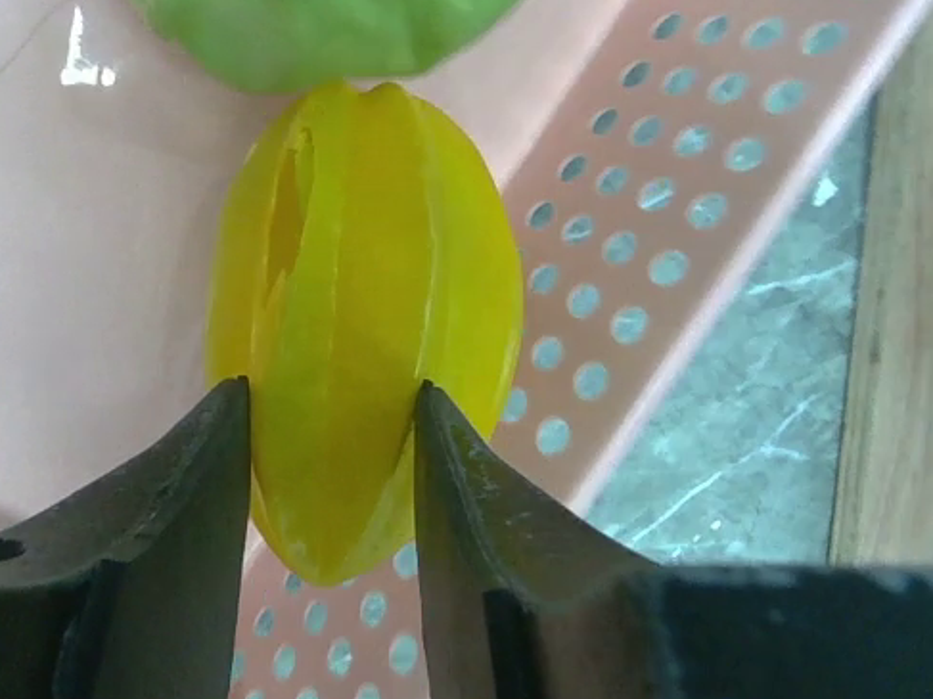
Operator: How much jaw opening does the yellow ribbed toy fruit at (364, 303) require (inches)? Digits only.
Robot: 2.4
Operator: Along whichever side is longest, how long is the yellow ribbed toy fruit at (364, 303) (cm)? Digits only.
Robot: 8.9
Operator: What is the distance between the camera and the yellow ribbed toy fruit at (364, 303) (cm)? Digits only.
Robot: 13.7
